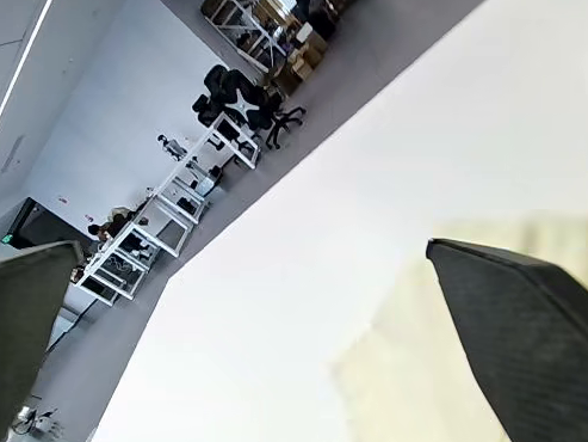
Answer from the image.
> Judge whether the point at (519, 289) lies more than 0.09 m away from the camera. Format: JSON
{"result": false}
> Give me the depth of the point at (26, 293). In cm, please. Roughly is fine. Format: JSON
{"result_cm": 7}
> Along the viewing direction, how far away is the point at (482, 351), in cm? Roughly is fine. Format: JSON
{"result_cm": 8}
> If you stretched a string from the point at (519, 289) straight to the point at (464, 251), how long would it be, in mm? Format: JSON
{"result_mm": 20}
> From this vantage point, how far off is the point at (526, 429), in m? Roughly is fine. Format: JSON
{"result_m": 0.06}
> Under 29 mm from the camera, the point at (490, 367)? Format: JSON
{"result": false}
